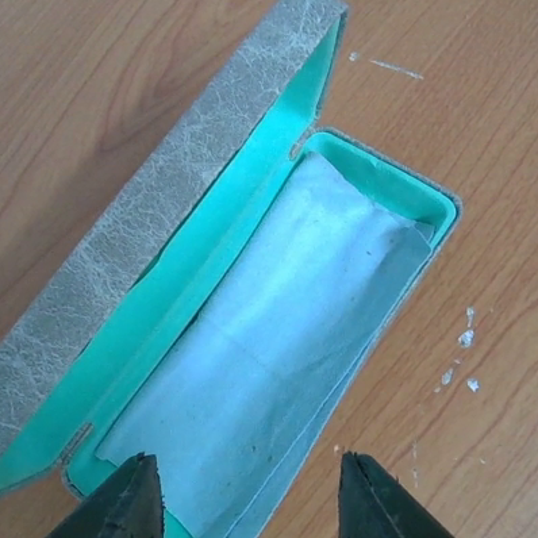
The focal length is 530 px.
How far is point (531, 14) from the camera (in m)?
0.225
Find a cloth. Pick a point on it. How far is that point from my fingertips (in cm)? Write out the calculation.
Where the fingertips would meet: pixel (249, 490), depth ≈ 9.5 cm
Cloth: pixel (233, 412), depth ≈ 18.9 cm
Ahead = object depth − fingertip depth = 18.9 − 9.5 = 9.4 cm
Right of the fingertips ≈ -0.4 cm
Down from the fingertips ≈ 0.7 cm
Total distance = √(ahead² + right² + down²) = √(9.4² + (-0.4)² + 0.7²) = 9.4 cm
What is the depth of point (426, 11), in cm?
23.1
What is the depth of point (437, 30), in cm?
22.8
